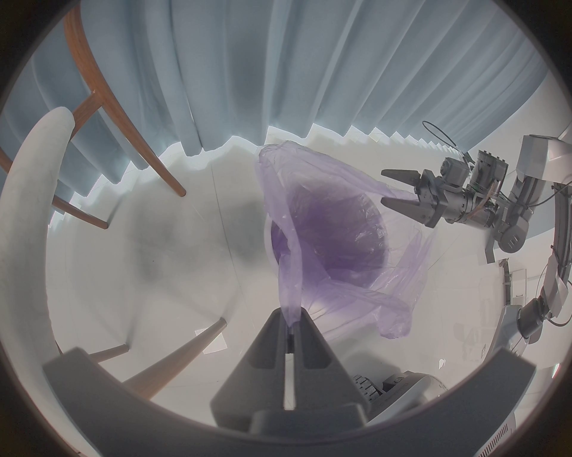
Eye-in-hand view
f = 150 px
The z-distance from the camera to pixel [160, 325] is 0.332 metres.
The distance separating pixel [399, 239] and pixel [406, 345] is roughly 0.447 metres.
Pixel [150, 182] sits 0.440 metres from the camera.
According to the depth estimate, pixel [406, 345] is 0.425 metres from the camera.
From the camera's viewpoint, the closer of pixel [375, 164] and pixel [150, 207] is pixel [150, 207].
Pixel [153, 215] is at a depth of 0.414 metres.
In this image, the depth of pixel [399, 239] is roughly 0.522 metres.
